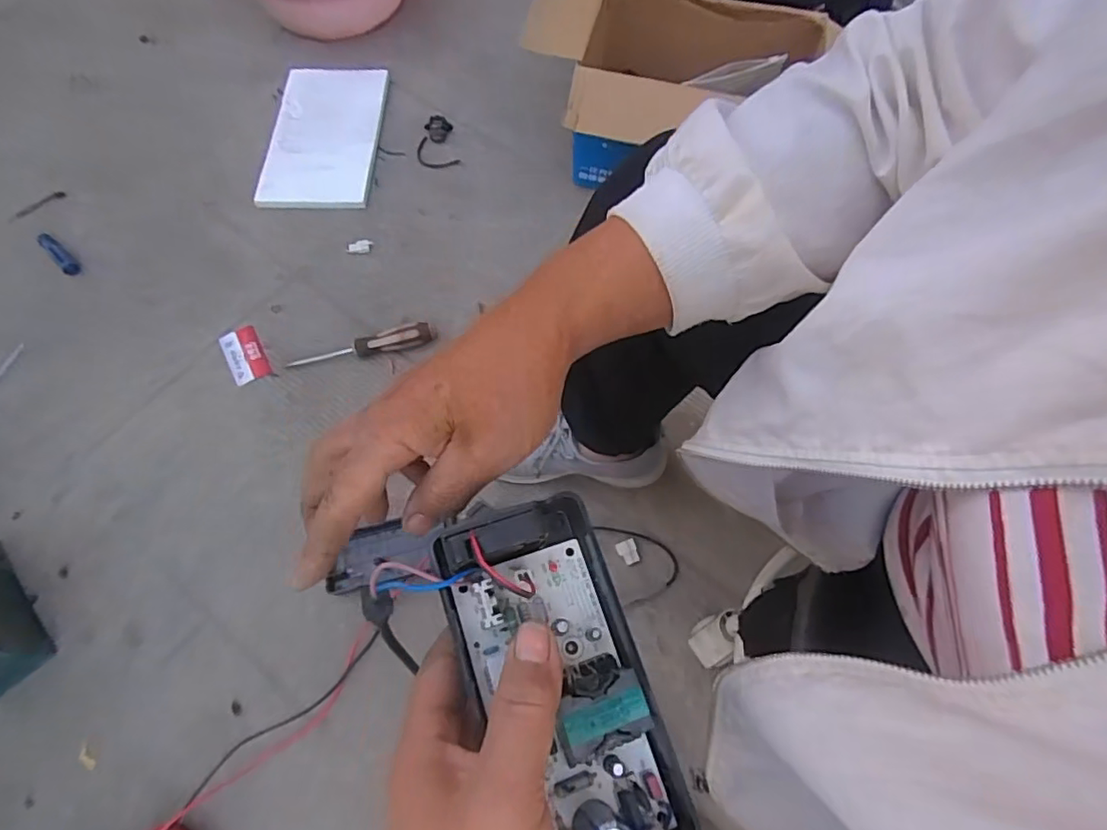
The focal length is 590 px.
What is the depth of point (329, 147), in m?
0.990
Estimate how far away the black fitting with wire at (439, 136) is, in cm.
99.3
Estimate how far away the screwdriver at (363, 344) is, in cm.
82.5
